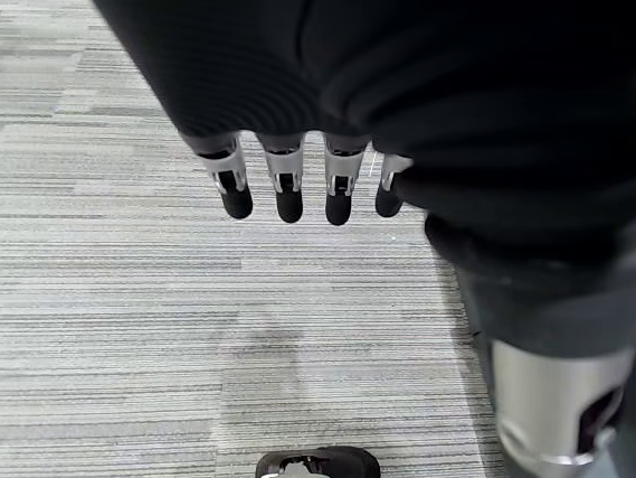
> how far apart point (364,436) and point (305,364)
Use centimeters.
15.0 cm.
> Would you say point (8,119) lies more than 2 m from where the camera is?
No.
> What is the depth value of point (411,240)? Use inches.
29.5 in.
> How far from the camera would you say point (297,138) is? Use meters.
0.105 m.
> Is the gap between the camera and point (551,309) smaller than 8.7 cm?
Yes.
